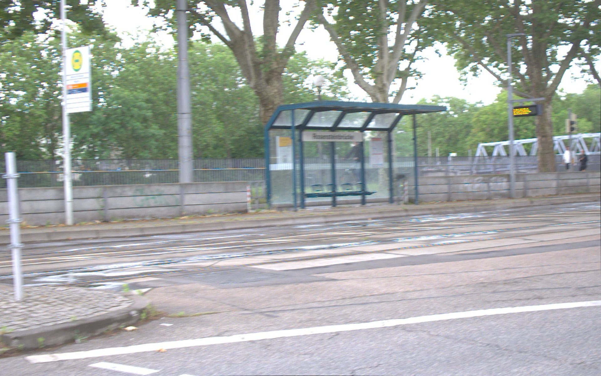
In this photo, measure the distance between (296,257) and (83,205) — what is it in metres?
9.39

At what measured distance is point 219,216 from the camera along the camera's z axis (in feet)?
75.4

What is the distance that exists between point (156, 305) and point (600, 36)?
39457 millimetres

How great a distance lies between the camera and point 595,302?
33.2ft

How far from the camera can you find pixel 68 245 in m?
16.0

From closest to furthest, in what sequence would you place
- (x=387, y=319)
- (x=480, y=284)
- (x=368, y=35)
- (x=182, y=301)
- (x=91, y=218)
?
(x=387, y=319), (x=182, y=301), (x=480, y=284), (x=91, y=218), (x=368, y=35)

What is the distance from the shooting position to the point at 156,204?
23.5m

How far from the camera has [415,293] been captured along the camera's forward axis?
10555mm

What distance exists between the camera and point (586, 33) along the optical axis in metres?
42.5

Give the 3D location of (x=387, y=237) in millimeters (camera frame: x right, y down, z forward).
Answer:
(1416, 848, 17151)

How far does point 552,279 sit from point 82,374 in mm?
6393

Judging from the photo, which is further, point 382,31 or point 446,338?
point 382,31

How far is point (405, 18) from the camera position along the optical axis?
40450 millimetres

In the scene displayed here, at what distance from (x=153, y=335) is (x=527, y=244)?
26.6 feet

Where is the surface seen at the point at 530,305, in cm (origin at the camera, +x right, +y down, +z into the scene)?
(213, 111, 986)

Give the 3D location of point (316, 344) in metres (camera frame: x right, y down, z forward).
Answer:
(0.13, 1.19, 7.99)

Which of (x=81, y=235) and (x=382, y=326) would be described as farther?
(x=81, y=235)

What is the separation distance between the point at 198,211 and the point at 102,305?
51.0ft

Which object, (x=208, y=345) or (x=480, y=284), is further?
(x=480, y=284)

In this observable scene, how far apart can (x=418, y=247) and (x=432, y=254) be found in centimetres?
95

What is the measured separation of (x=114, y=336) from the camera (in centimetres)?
817

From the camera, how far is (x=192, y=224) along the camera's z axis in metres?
20.4

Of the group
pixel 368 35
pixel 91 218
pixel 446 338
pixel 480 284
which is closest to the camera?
pixel 446 338
